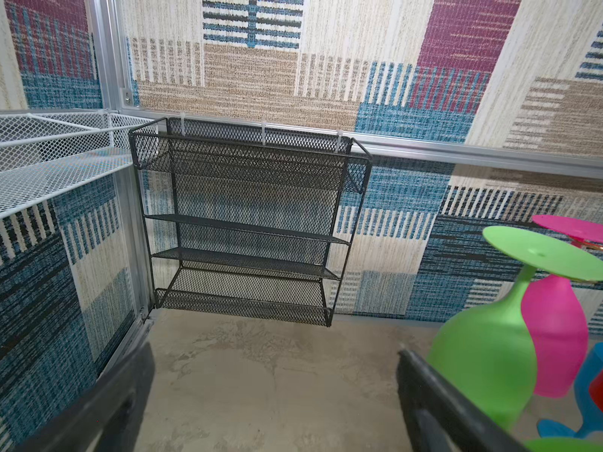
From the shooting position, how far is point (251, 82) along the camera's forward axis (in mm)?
430

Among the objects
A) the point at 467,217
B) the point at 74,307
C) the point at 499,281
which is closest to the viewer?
the point at 74,307

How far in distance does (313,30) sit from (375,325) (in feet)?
1.88

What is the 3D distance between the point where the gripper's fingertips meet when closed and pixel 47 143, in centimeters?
34.0

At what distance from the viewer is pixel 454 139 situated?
20.20 inches

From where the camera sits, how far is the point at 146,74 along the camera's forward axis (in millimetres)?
407

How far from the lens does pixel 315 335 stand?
0.56 metres

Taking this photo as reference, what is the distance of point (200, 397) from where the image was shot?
40.7cm

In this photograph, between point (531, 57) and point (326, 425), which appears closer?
point (326, 425)

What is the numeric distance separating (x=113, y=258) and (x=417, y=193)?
0.63 metres

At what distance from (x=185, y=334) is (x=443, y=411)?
534mm

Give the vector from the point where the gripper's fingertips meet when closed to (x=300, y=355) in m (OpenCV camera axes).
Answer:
(0.006, 0.191, 0.416)

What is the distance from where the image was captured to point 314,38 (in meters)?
0.41

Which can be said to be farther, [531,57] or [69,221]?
[531,57]

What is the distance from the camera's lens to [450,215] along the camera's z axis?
586mm

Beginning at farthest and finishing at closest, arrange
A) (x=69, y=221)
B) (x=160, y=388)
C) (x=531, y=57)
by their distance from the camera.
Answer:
1. (x=531, y=57)
2. (x=160, y=388)
3. (x=69, y=221)

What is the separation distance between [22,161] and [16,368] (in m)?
0.24

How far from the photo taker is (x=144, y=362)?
0.09 metres

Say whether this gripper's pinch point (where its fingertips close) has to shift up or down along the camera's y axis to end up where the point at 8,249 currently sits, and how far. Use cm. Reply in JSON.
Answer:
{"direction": "up", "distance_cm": 2.2}

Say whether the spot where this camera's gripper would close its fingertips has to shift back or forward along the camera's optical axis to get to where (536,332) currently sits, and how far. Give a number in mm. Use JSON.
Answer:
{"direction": "forward", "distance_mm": 199}

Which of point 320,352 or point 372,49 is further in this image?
point 320,352

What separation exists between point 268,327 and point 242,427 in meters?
0.19

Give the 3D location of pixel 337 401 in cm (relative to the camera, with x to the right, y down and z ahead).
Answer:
(5.6, 27.7, 44.4)

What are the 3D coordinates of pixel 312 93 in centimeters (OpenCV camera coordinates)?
(1.6, -22.0, 44.9)

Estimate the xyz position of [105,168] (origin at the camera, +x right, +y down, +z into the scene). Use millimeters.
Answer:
(-242, -66, 285)

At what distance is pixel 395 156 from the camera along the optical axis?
518 millimetres

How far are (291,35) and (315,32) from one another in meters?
0.04
